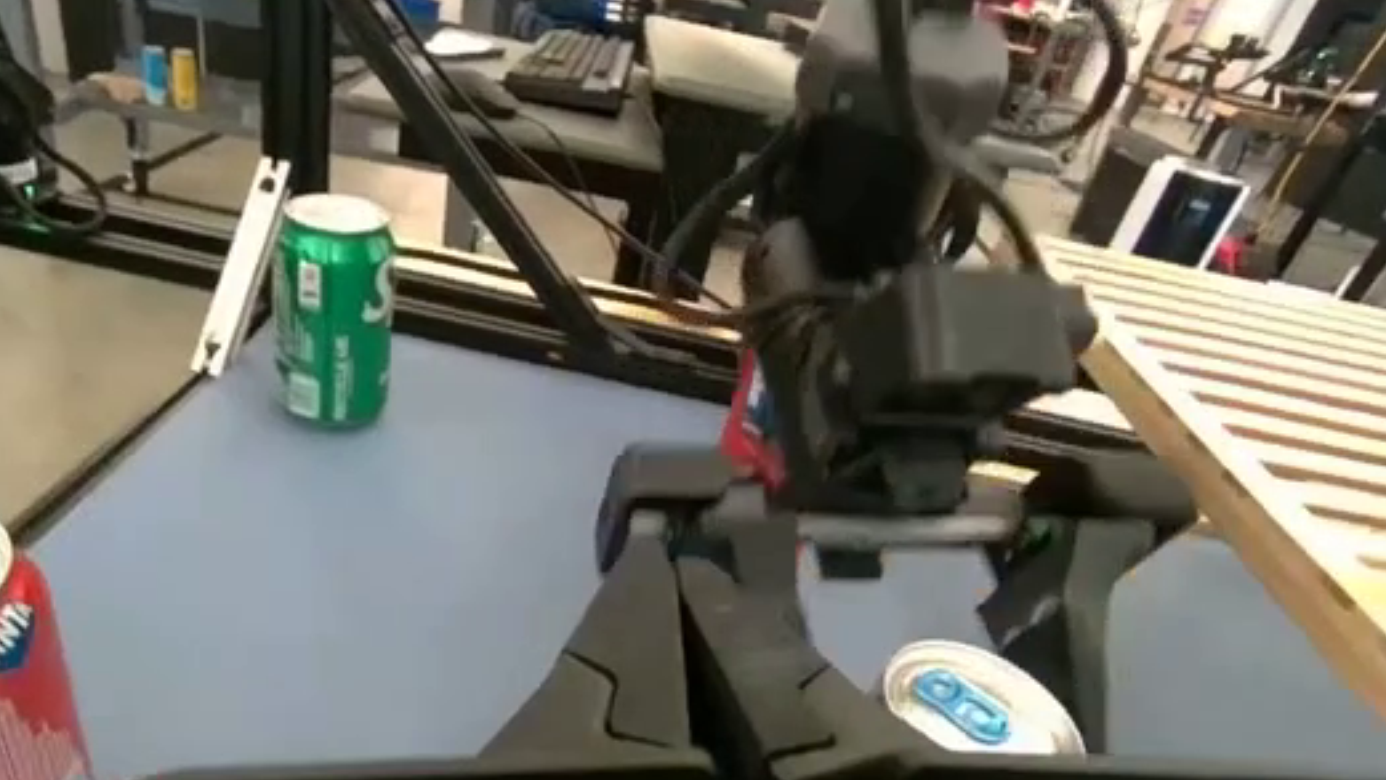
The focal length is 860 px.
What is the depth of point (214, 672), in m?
0.349
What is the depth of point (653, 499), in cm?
25.2
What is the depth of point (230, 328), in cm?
54.9
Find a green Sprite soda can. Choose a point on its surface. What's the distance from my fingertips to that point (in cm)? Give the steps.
Where the fingertips would meet: at (674, 595), depth ~ 10.9 cm
Green Sprite soda can: at (336, 243), depth ~ 44.7 cm
Forward = object depth - fingertip depth = 44.7 - 10.9 = 33.8 cm
Right of the fingertips ~ -14.3 cm
Down from the fingertips ~ -12.5 cm
Straight-line distance = sqrt(forward**2 + right**2 + down**2) = sqrt(33.8**2 + (-14.3)**2 + (-12.5)**2) = 38.8 cm
